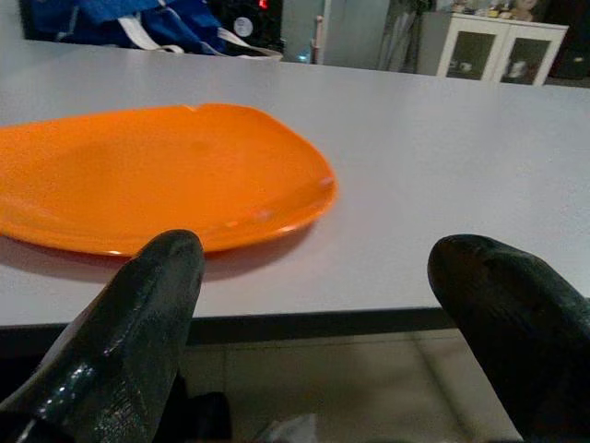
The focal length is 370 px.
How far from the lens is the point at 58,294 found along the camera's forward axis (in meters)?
0.14

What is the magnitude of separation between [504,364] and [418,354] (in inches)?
40.23

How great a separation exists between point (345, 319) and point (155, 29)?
816 millimetres

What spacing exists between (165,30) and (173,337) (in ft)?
2.83

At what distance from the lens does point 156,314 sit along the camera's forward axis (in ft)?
0.22

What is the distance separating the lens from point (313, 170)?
0.25m

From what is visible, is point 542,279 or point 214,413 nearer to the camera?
point 542,279

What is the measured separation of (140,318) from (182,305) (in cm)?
1.9

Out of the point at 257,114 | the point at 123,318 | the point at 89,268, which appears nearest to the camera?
the point at 123,318

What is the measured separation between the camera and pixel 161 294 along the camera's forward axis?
71 mm

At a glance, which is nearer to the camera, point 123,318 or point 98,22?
point 123,318

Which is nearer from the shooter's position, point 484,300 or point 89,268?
point 484,300

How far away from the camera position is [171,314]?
7.5 centimetres

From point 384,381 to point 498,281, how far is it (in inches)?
37.00

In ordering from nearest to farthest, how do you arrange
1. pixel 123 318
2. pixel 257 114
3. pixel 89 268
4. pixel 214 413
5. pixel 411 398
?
1. pixel 123 318
2. pixel 89 268
3. pixel 257 114
4. pixel 214 413
5. pixel 411 398

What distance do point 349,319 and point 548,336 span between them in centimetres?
10.5

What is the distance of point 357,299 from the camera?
0.17m

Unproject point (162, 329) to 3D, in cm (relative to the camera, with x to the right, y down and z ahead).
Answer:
(-2.5, 2.0, 7.1)

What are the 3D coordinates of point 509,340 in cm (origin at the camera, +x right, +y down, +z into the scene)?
(4.2, 2.3, 7.3)

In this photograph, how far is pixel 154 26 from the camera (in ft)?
2.51

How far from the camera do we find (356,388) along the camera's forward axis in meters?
0.89

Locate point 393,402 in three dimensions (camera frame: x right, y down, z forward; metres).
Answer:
(0.227, 0.420, 0.865)

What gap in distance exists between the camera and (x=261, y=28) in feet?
3.22
